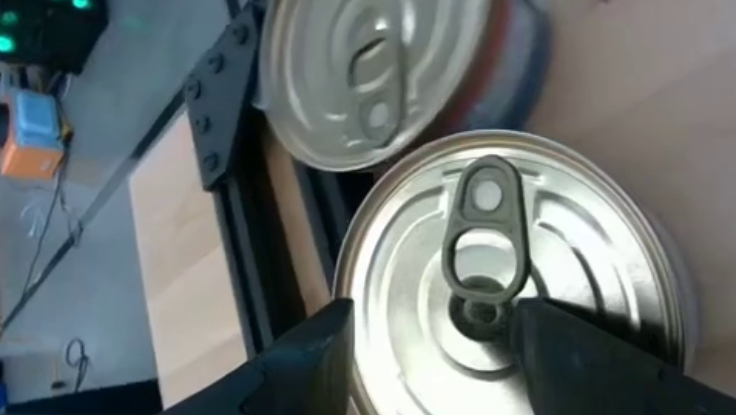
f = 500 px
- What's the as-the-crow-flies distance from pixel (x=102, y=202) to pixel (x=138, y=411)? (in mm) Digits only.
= 1157
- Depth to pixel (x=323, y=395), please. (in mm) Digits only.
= 82
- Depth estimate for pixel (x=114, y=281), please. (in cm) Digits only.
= 228.1
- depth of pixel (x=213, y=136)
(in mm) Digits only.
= 227
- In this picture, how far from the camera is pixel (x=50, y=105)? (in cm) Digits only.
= 298.9
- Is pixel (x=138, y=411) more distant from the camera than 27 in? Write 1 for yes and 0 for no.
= 1
